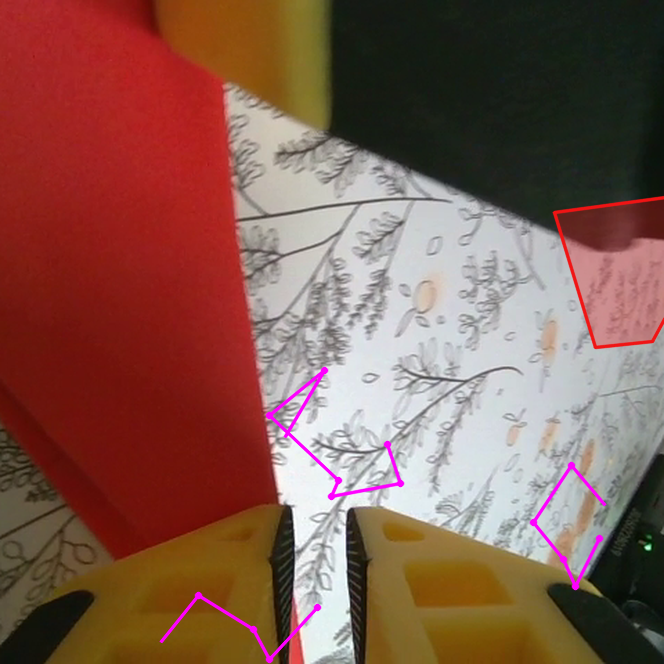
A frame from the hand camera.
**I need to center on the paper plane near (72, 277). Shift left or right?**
left

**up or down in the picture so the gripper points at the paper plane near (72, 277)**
up

